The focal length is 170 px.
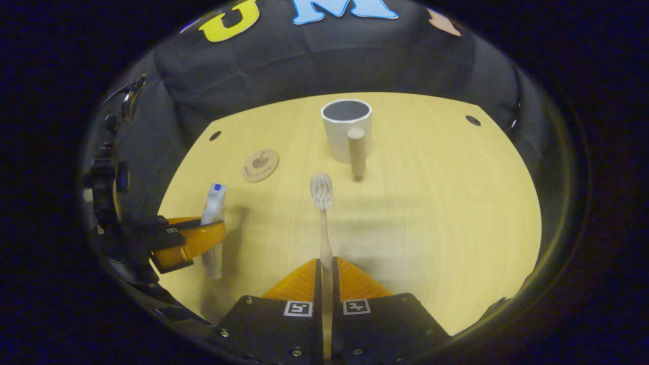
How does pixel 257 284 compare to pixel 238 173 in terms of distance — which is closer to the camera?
pixel 257 284

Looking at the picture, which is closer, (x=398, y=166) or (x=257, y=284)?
(x=257, y=284)

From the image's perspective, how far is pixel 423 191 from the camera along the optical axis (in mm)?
239

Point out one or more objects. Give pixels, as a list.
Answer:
- toothbrush [322,203]

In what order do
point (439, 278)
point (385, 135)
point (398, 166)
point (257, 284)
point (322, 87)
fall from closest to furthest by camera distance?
point (439, 278) < point (257, 284) < point (398, 166) < point (385, 135) < point (322, 87)

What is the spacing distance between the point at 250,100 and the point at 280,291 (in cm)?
80.1

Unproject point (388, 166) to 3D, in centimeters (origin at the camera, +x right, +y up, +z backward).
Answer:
(11.4, 4.3, -28.0)

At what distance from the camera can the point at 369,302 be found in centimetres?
6.4

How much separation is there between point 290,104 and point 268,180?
13.42 inches

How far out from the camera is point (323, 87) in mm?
536

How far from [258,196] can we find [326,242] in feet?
0.645

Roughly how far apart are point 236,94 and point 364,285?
853mm

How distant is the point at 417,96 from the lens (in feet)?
1.330

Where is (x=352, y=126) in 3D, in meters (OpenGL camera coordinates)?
(0.039, 0.099, -0.218)

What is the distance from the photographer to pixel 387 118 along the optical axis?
14.03 inches

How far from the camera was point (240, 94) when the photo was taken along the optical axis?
22.02 inches

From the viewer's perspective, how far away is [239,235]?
0.829 ft

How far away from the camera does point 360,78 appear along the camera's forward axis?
47.2cm
